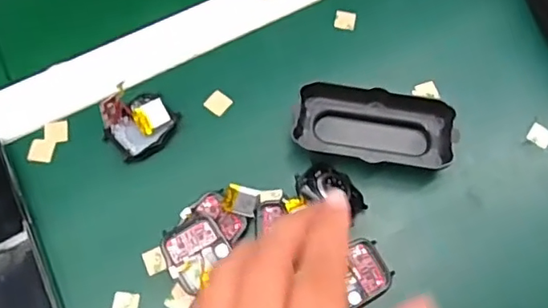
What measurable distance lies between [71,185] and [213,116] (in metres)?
0.106

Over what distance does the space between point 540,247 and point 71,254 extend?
321mm

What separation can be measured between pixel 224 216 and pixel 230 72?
0.366ft

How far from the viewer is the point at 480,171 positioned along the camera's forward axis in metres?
0.388

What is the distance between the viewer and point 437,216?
388 millimetres

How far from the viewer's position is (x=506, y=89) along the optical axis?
0.403 metres

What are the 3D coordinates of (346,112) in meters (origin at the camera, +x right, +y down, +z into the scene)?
(0.052, -0.030, 0.395)

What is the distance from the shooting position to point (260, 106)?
0.410 m

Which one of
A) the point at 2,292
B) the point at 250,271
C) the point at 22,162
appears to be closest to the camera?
the point at 250,271

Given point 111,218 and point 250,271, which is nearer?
point 250,271

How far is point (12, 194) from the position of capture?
381 mm

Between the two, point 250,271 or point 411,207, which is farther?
point 411,207

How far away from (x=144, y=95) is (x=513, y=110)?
0.893ft

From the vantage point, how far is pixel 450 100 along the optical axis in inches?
15.80

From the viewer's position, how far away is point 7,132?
0.405 metres

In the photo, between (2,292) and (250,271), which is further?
(2,292)

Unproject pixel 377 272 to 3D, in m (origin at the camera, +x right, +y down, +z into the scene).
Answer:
(0.067, 0.077, 0.356)

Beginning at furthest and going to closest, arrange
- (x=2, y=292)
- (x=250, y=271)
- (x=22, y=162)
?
(x=22, y=162), (x=2, y=292), (x=250, y=271)

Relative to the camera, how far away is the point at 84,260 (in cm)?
37.0

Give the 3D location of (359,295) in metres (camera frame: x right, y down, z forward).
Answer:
(0.054, 0.090, 0.352)

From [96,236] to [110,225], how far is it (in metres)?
0.010

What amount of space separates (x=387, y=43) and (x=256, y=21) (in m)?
0.104

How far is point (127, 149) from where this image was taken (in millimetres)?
393
